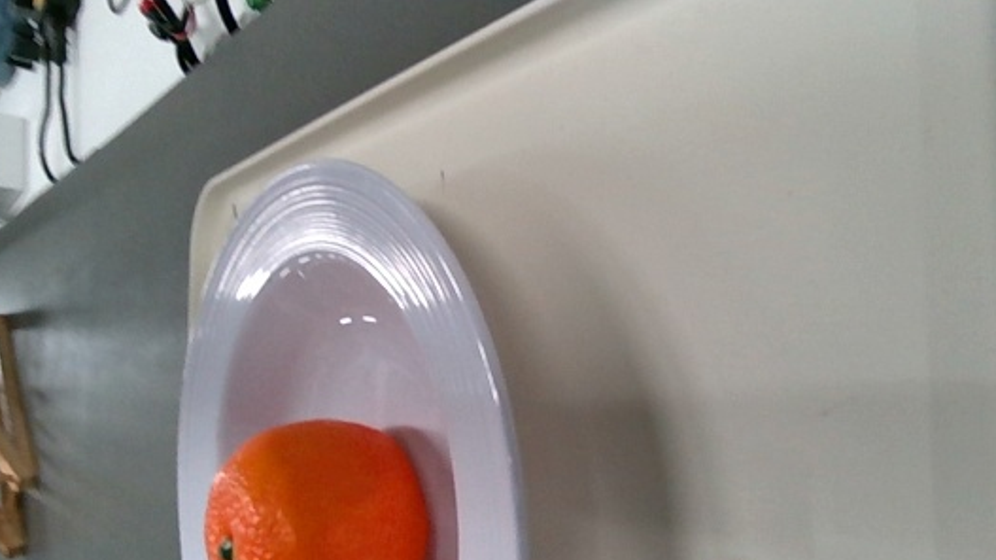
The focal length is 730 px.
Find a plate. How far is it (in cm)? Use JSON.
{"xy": [337, 313], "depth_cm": 27.2}
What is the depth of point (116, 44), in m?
0.59
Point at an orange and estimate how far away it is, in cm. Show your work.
Location: (316, 502)
Endpoints: (209, 556), (423, 502)
Size in pixels = sqrt((423 - 209)^2 + (556 - 502)^2) = 221 px
Actual size: about 6.6 cm
Distance = focal length * actual size / size in pixels = 730 * 6.6 / 221 = 21.8 cm
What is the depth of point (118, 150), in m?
0.54
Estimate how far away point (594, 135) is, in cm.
19.3
